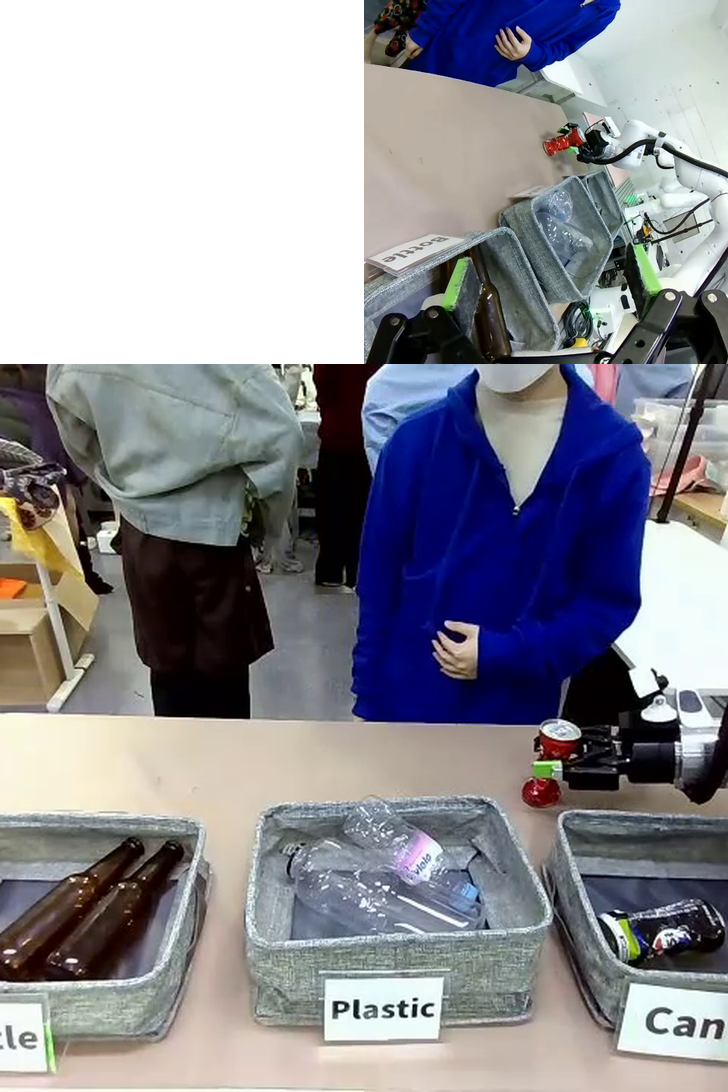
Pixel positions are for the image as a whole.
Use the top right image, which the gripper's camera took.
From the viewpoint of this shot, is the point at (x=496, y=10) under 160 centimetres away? Yes
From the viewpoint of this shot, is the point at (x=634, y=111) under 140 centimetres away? No
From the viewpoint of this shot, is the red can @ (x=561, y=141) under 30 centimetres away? No
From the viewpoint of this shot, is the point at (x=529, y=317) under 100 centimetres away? Yes
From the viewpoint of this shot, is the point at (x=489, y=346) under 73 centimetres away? Yes
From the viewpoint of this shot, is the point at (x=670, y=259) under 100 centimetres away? No
